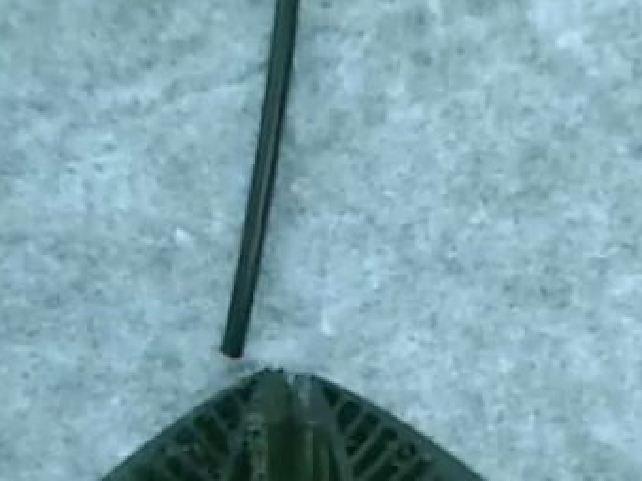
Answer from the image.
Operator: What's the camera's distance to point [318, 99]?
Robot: Point [318, 99] lies at roughly 123 millimeters from the camera.
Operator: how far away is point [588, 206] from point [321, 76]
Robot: As the crow flies, point [321, 76] to point [588, 206] is 42 millimeters.
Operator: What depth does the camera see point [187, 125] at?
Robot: The distance between the camera and point [187, 125] comes out to 126 millimeters.
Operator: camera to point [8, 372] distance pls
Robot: Looking through the camera, point [8, 372] is about 133 millimeters away.
